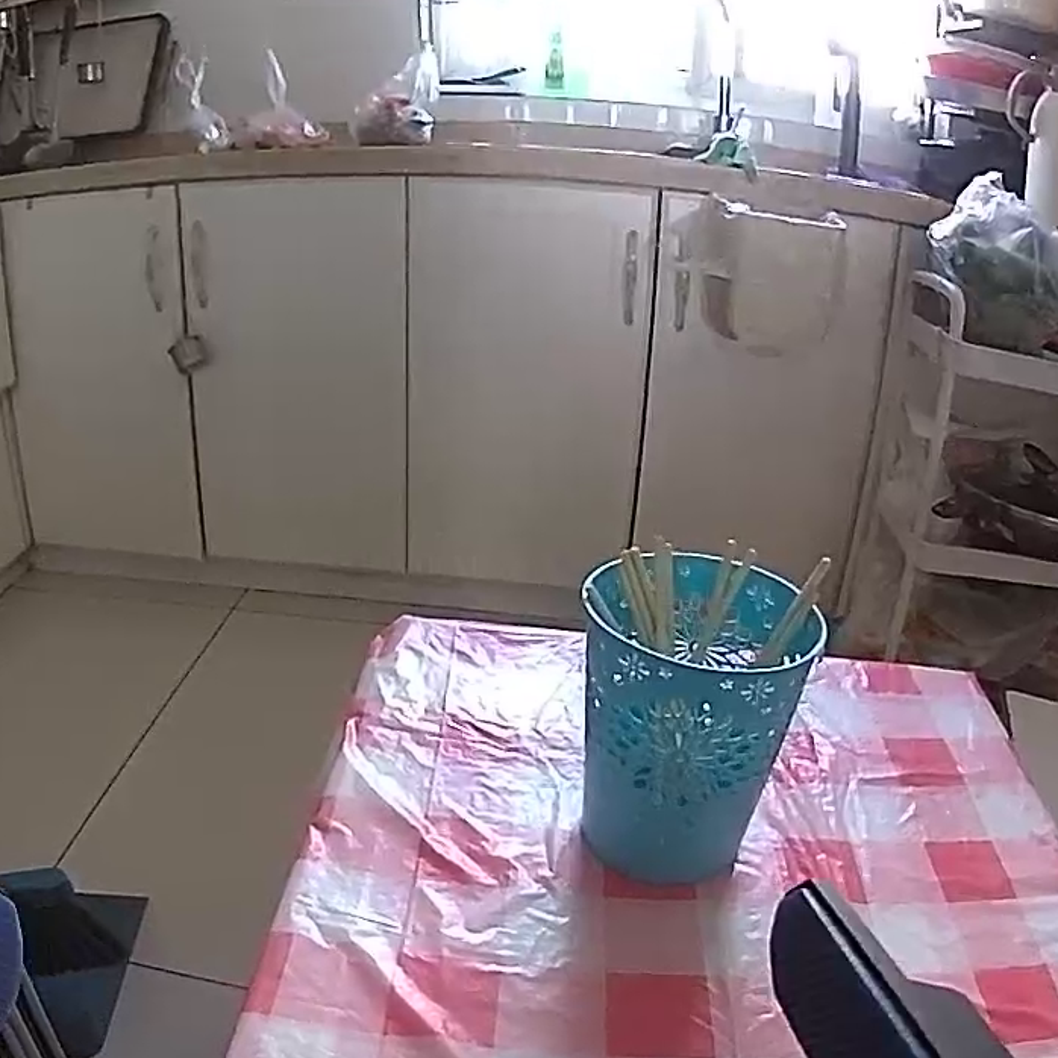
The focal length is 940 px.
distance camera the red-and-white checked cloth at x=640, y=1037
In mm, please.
420 millimeters
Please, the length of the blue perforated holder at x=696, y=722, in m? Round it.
0.19 meters
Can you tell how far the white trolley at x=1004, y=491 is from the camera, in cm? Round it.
109 centimeters
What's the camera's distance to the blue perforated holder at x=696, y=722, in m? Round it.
0.44 meters
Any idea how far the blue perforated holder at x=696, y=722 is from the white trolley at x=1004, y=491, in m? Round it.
0.99 meters
